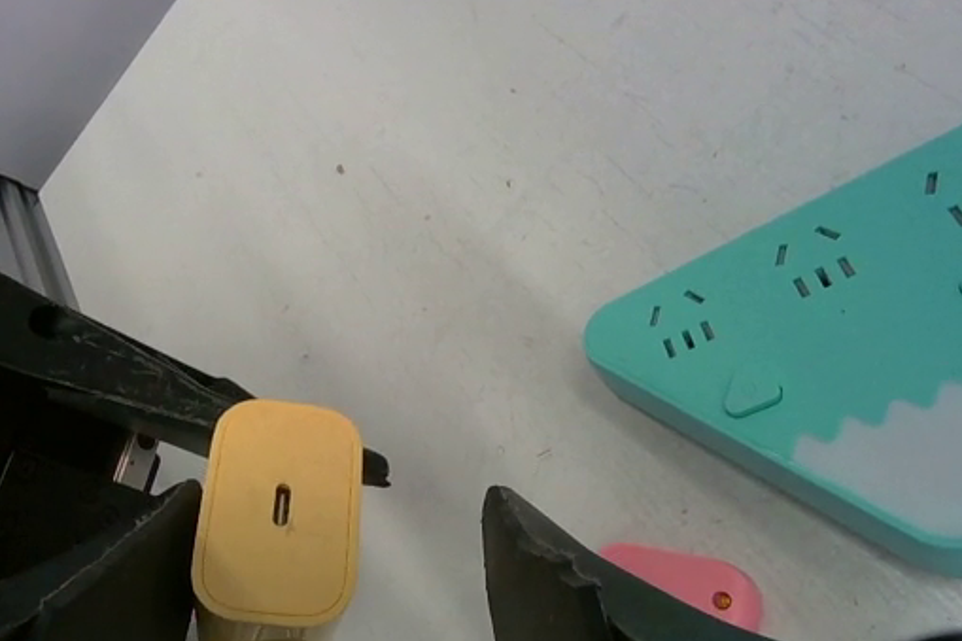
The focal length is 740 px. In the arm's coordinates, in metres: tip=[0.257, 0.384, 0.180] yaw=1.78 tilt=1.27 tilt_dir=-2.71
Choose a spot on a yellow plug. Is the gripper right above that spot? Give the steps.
Yellow plug: pixel (274, 551)
Where the gripper would land: (343, 503)
Offset right in the picture ≈ 0.003 m
Offset up in the picture ≈ -0.012 m
Picture right, in the arm's axes = (cos(yaw), sin(yaw)) = (cos(1.78), sin(1.78)) = (-0.208, 0.978)
Picture up, in the arm's axes = (-sin(yaw), cos(yaw)) = (-0.978, -0.208)
Move = offset right × picture right + offset up × picture up = 0.003 × (-0.208, 0.978) + (-0.012) × (-0.978, -0.208) = (0.011, 0.005) m
Target = tip + move = (0.257, 0.384) + (0.011, 0.005) = (0.268, 0.389) m
Distance to move = √(0.011² + 0.005²) = 0.012 m
Lined up (within 0.02 m)? 0.012 < 0.02, so yes
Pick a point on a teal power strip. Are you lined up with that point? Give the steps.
Teal power strip: pixel (809, 348)
Where the gripper would land: (343, 503)
Offset right in the picture ≈ 0.080 m
Offset up in the picture ≈ 0.058 m
Picture right, in the arm's axes = (cos(yaw), sin(yaw)) = (cos(1.78), sin(1.78)) = (-0.208, 0.978)
Picture up, in the arm's axes = (-sin(yaw), cos(yaw)) = (-0.978, -0.208)
Move = offset right × picture right + offset up × picture up = 0.080 × (-0.208, 0.978) + 0.058 × (-0.978, -0.208) = (-0.073, 0.066) m
Target = tip + move = (0.257, 0.384) + (-0.073, 0.066) = (0.184, 0.450) m
Distance to move = √((-0.073)² + 0.066²) = 0.098 m
Lined up (within 0.02 m)? 0.098 ≥ 0.02, so no
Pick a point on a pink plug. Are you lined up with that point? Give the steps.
Pink plug: pixel (704, 581)
Where the gripper would land: (343, 503)
Offset right in the picture ≈ 0.038 m
Offset up in the picture ≈ -0.005 m
Picture right, in the arm's axes = (cos(yaw), sin(yaw)) = (cos(1.78), sin(1.78)) = (-0.208, 0.978)
Picture up, in the arm's axes = (-sin(yaw), cos(yaw)) = (-0.978, -0.208)
Move = offset right × picture right + offset up × picture up = 0.038 × (-0.208, 0.978) + (-0.005) × (-0.978, -0.208) = (-0.003, 0.038) m
Target = tip + move = (0.257, 0.384) + (-0.003, 0.038) = (0.254, 0.422) m
Distance to move = √((-0.003)² + 0.038²) = 0.038 m
Lined up (within 0.02 m)? 0.038 ≥ 0.02, so no
